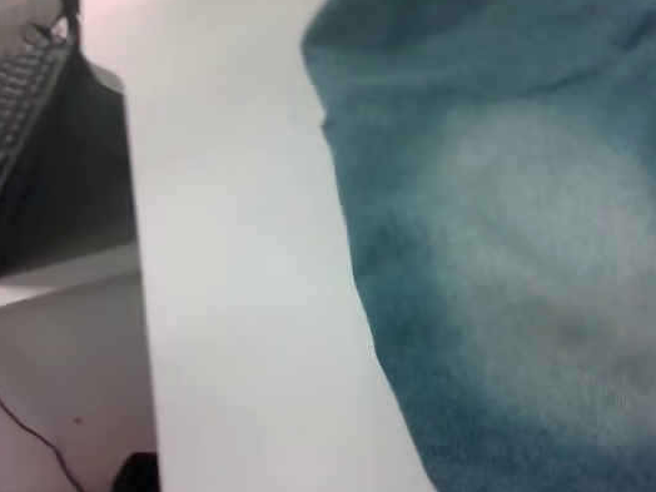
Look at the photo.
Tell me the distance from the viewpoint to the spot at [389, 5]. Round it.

approximately 43cm

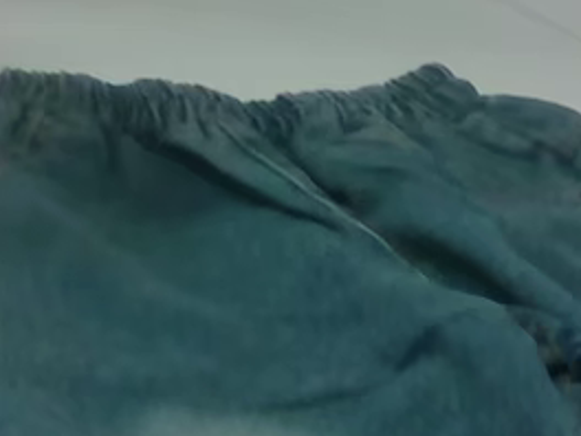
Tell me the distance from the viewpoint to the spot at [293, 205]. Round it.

approximately 54cm

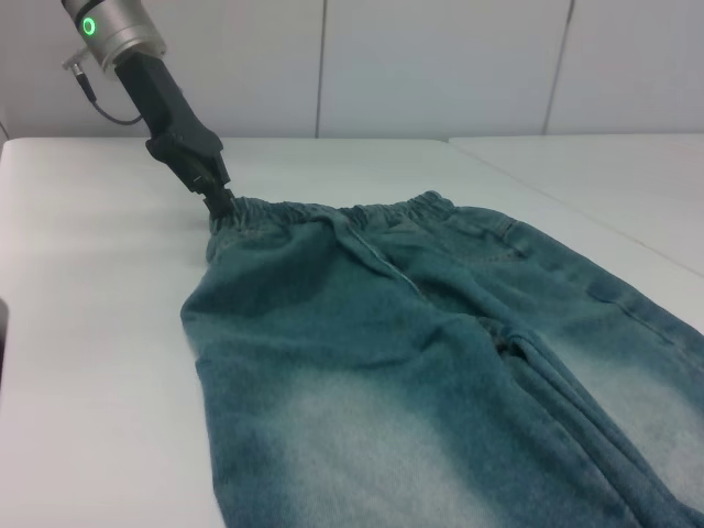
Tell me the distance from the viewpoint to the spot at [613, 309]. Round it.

approximately 51cm

